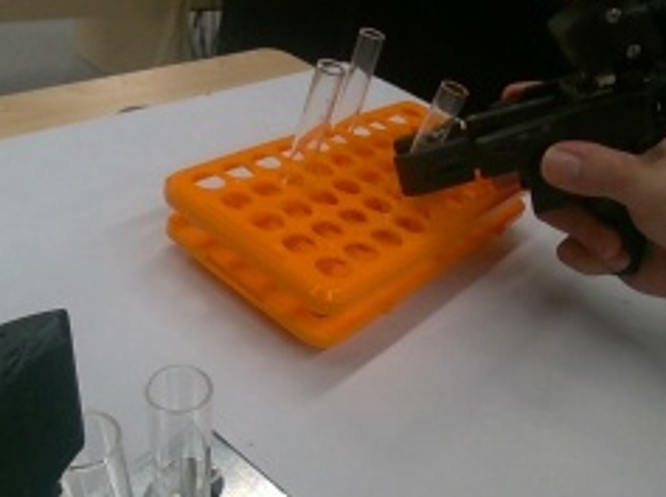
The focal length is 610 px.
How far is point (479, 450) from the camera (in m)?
0.290
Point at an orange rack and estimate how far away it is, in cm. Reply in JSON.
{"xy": [304, 228], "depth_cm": 31.1}
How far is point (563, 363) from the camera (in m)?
0.349
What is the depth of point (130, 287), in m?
0.327
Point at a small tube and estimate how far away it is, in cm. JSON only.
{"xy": [369, 37], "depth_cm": 35.3}
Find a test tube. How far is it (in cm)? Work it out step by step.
Location: (181, 383)
Endpoints: (153, 438), (209, 438)
Apparent span = 209 - 153 = 56 px
True span ≈ 1.3 cm
Depth = focal length * true span / apparent span = 610 * 1.3 / 56 = 14.2 cm
